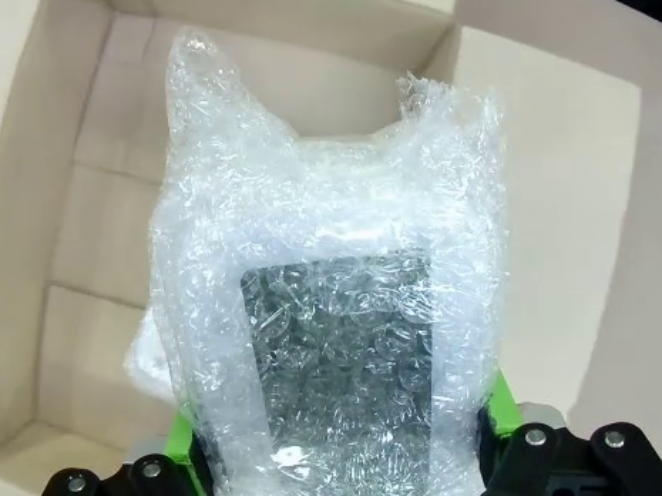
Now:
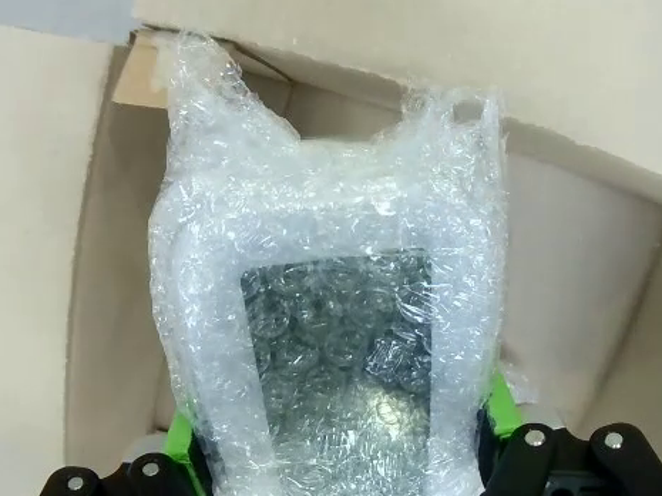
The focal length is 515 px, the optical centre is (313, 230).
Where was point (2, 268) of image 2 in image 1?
out of view
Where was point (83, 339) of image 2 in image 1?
[9, 134]
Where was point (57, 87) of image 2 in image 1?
out of view
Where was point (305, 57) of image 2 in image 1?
out of view
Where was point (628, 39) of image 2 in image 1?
out of view
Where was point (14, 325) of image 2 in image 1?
out of view
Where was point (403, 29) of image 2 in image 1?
out of view
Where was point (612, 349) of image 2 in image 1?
hidden
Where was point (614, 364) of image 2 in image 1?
hidden
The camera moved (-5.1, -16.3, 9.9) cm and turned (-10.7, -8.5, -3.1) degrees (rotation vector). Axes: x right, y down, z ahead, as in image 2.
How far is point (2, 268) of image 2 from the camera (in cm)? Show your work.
Same point in image 1: out of view, so can't triangulate
Depth by eye ≈ 16.5 cm
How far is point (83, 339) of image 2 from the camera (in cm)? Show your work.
Same point in image 1: (9, 134)
Lens distortion: too large to triangulate
Depth by eye ≈ 18.5 cm
